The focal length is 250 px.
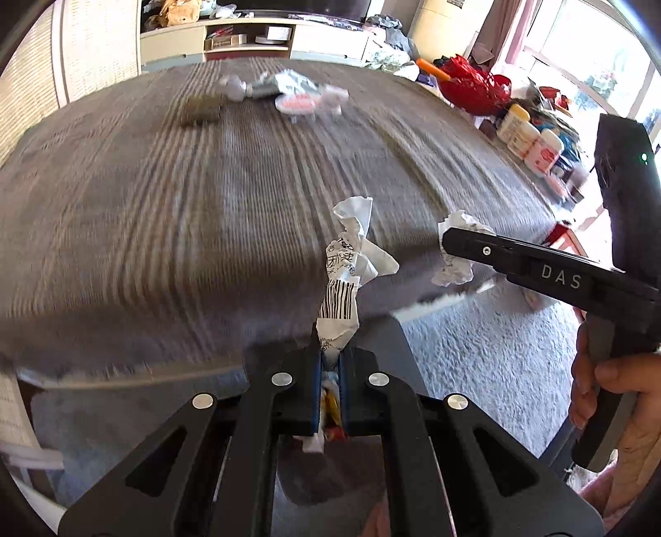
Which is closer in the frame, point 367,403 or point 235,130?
point 367,403

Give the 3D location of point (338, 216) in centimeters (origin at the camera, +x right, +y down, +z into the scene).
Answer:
(0.4, -2.4, 12.3)

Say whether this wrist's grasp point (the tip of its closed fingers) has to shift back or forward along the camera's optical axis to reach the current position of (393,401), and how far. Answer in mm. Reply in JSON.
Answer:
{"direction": "back", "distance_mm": 68}

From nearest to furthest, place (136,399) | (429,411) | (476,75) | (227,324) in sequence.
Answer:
(429,411)
(227,324)
(136,399)
(476,75)

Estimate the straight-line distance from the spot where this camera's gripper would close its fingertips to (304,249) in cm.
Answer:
4.9

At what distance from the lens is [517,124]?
1.258 feet

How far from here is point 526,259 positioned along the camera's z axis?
0.088 metres

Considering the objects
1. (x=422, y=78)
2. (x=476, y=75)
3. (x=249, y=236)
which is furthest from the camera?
(x=422, y=78)

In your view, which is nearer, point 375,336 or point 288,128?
point 288,128

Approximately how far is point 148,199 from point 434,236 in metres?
0.209

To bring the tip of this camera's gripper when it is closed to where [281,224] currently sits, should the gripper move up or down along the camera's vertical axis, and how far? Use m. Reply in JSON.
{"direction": "up", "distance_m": 0.060}

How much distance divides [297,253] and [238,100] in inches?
9.12

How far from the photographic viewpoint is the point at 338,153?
0.207 metres

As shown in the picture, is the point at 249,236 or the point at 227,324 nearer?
the point at 249,236

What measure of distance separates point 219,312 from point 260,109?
220 mm

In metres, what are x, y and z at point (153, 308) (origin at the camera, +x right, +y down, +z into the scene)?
(-0.102, 0.024, 0.118)

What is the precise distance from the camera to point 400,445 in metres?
0.046

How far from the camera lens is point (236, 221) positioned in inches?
5.62

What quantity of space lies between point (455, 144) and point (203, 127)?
321 millimetres

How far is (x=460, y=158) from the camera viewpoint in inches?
10.81

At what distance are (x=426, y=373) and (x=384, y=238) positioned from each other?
477 millimetres

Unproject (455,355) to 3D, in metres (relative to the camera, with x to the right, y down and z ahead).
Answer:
(0.308, 0.223, 0.555)

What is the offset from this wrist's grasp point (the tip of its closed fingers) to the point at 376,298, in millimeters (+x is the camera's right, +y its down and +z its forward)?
(42, -4, 106)

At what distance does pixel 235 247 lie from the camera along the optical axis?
0.437 feet

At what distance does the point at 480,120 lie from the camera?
19.48 inches

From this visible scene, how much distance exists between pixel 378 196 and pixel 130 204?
18.2cm

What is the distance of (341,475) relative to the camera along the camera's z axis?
0.311 metres
